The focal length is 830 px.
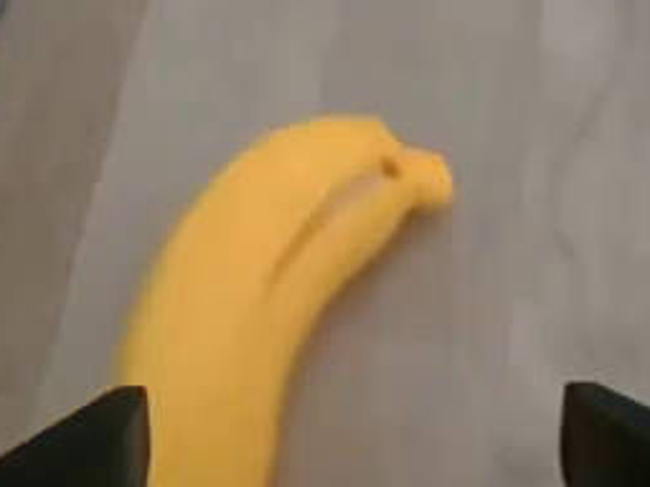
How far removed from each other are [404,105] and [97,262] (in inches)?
3.25

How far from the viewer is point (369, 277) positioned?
0.606 feet

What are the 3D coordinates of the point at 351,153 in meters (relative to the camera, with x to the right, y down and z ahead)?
(0.005, -0.018, 0.171)

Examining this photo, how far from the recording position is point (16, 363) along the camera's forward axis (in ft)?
0.58

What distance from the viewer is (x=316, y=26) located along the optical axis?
210 millimetres

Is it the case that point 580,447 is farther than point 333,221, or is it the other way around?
point 333,221

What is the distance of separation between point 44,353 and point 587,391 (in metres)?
0.12

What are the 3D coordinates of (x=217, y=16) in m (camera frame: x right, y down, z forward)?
(-0.028, -0.059, 0.212)

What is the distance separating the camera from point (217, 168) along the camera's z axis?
195 millimetres

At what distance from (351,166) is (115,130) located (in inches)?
2.58

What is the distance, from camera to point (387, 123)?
0.20m

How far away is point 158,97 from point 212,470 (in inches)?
3.90

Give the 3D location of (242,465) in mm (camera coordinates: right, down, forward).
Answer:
(-15, 41, 149)

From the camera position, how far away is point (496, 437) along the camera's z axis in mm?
171

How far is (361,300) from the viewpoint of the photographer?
0.18m

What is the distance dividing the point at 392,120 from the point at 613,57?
0.06m

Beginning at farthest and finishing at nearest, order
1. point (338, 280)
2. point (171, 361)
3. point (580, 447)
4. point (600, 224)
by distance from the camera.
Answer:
point (600, 224)
point (338, 280)
point (171, 361)
point (580, 447)

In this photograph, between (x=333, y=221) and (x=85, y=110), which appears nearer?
(x=333, y=221)

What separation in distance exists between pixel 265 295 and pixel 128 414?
0.224ft

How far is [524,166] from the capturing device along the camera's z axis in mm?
194

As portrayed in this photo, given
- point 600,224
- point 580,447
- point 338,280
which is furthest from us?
point 600,224

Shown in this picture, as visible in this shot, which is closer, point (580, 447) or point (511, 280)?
point (580, 447)

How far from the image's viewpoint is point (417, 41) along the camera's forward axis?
0.21m
